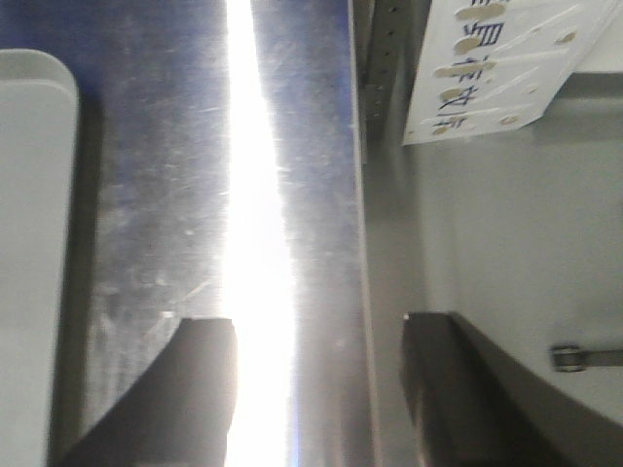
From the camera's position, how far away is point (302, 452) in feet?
0.689

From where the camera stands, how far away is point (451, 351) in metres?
0.099

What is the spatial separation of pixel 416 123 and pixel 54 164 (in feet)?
2.748

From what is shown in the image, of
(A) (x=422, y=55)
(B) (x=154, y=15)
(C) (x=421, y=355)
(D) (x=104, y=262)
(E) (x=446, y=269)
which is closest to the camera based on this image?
(C) (x=421, y=355)

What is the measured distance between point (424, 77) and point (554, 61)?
22.6cm

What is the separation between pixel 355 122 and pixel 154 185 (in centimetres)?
10.8

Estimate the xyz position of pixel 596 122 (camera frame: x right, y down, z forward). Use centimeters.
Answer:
(62.9, -20.3, 107.6)

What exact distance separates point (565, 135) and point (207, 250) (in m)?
1.056

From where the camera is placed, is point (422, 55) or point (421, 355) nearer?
point (421, 355)

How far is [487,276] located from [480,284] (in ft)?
0.072

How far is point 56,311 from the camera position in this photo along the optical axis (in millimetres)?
217

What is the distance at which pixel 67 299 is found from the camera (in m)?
0.232

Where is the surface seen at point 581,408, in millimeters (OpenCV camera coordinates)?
(42, 30, 76)

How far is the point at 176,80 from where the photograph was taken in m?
0.261

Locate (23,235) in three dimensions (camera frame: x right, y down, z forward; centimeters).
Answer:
(-14.0, 1.1, 23.9)

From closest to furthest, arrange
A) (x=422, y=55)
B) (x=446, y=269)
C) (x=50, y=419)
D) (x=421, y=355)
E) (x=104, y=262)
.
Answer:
1. (x=421, y=355)
2. (x=50, y=419)
3. (x=104, y=262)
4. (x=422, y=55)
5. (x=446, y=269)

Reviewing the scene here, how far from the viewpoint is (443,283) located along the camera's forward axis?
1015 mm

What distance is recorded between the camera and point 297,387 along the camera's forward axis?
0.217 meters

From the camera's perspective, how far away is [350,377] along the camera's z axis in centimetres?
21.6

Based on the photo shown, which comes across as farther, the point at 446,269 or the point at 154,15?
the point at 446,269

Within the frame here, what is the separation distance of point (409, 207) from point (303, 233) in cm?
86.6

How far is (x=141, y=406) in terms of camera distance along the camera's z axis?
0.266 feet
